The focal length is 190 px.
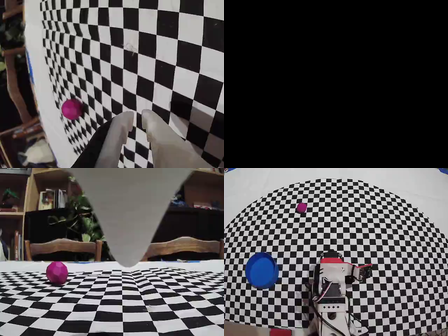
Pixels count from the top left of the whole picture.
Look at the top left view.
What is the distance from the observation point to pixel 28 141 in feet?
4.005

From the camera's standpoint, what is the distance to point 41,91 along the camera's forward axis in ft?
1.629

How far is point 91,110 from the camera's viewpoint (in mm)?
271

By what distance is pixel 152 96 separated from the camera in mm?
166

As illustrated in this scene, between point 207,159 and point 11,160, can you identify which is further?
point 11,160

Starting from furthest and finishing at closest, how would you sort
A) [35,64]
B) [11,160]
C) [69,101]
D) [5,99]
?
[11,160] > [5,99] > [35,64] > [69,101]

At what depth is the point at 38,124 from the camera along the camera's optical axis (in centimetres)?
116.7

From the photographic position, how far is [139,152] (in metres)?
0.210

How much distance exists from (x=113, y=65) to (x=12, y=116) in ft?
3.755

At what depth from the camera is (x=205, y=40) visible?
4.43 inches

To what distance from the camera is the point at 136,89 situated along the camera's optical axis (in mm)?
179

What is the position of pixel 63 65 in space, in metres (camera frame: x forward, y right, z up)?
(0.304, -0.104, 0.029)

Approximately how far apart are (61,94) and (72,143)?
5.14 inches

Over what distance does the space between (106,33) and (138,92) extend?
0.068m

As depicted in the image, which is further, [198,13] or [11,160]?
[11,160]

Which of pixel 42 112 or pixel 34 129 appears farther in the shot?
pixel 34 129

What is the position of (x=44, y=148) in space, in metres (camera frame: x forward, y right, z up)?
(1.197, -0.589, -0.476)

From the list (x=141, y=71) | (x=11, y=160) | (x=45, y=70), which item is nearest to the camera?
(x=141, y=71)

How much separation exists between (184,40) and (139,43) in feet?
0.150

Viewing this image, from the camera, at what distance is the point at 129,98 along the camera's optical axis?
192 millimetres

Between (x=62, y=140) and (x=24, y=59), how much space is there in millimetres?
627

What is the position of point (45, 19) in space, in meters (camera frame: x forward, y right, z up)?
(0.328, -0.157, 0.123)

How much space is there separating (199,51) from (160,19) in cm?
4.0
